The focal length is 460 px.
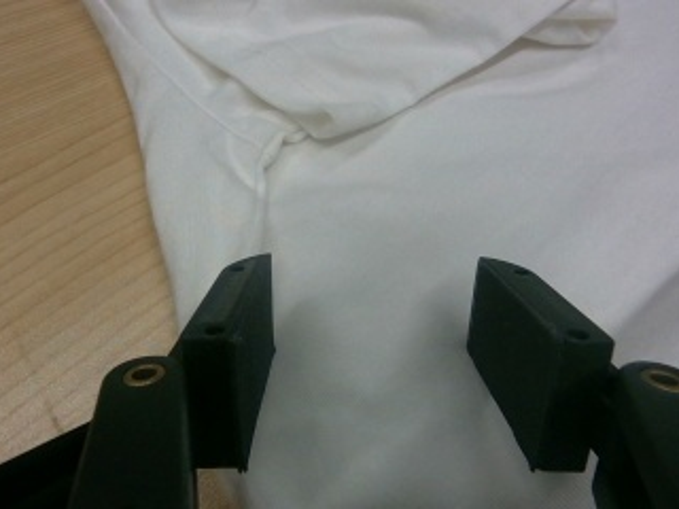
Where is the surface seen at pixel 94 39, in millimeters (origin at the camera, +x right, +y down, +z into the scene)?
(-93, -81, 170)

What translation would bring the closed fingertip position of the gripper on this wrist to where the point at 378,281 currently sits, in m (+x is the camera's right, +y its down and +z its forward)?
(0.004, -0.001, 0.007)

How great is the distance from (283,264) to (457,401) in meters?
0.055

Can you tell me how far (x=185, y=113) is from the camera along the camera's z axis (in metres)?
0.147

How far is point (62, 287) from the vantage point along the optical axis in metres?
0.116

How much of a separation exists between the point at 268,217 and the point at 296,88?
0.163ft

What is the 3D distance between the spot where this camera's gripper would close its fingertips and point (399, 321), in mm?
12

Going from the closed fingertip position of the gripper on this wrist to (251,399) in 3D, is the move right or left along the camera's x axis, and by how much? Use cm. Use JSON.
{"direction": "left", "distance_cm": 2.1}

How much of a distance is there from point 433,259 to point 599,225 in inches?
1.98

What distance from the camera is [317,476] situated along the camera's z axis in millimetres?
96

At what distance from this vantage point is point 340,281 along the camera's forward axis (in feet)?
0.395

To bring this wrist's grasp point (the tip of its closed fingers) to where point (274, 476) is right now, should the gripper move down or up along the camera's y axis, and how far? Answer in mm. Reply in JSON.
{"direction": "down", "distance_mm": 39}

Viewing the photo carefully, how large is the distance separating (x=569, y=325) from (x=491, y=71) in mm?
124

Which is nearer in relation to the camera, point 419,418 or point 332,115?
point 419,418

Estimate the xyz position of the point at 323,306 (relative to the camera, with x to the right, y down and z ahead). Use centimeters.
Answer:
(-0.4, 1.3, 11.7)

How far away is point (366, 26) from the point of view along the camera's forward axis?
166 mm

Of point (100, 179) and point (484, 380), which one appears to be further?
point (100, 179)

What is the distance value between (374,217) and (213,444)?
79mm

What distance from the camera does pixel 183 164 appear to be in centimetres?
13.9

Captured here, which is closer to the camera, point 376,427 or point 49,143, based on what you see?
point 376,427

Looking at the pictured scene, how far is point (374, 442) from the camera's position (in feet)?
0.328

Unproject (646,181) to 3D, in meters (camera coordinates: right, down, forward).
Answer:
(0.094, -0.022, 0.142)

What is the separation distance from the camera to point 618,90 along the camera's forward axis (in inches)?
6.49

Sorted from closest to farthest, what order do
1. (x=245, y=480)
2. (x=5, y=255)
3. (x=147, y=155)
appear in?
(x=245, y=480)
(x=5, y=255)
(x=147, y=155)

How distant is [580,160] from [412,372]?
0.090 metres

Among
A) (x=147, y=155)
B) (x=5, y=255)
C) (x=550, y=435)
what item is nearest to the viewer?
(x=550, y=435)

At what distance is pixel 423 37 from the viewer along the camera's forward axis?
0.165 metres
